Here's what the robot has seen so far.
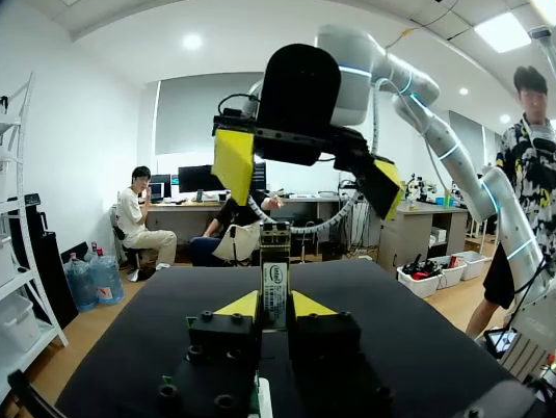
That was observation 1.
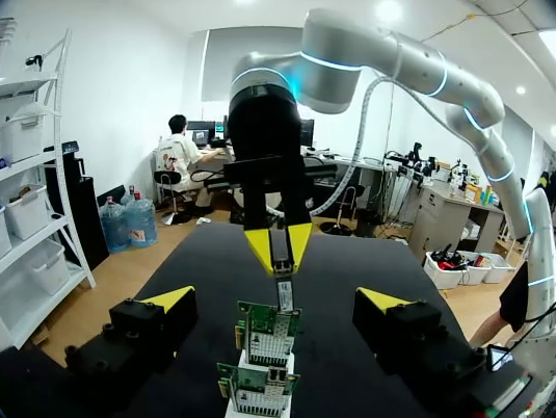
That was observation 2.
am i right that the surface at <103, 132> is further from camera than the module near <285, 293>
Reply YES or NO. YES
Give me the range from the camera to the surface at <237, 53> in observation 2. 8.0 feet
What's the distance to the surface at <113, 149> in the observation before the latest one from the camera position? 7.1 feet
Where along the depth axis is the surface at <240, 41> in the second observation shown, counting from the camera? 7.7 feet
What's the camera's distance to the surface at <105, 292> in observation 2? 3.6 feet
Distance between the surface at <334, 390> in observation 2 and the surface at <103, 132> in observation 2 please 8.0 feet
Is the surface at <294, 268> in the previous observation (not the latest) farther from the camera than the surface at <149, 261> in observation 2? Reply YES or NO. NO
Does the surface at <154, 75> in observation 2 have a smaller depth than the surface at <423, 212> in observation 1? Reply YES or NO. NO
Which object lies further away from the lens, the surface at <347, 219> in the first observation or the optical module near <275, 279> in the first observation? the surface at <347, 219> in the first observation
